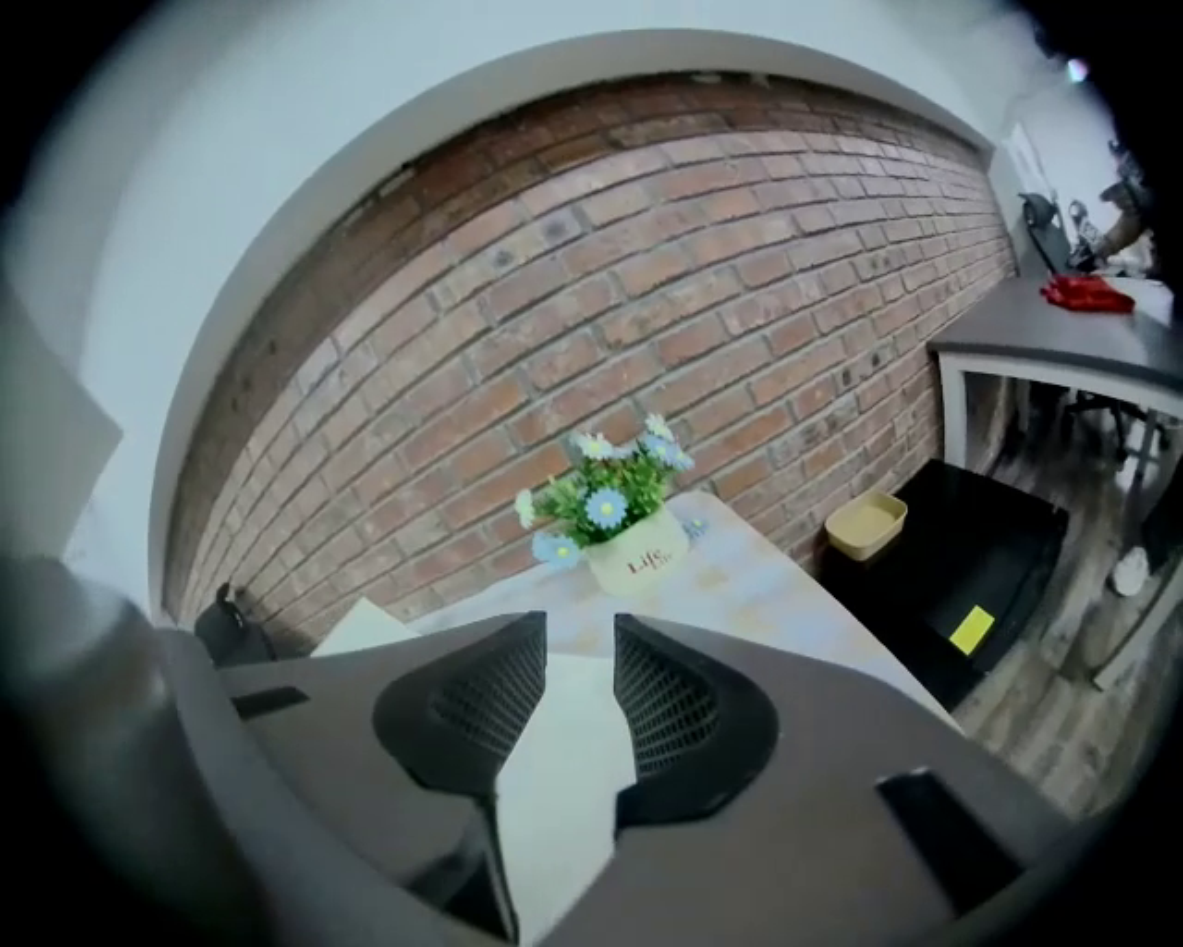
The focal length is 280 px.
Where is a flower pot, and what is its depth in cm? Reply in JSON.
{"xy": [638, 557], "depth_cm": 29.5}
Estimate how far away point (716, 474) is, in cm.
44.3
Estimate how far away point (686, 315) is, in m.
0.37
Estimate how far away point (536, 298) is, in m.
0.36
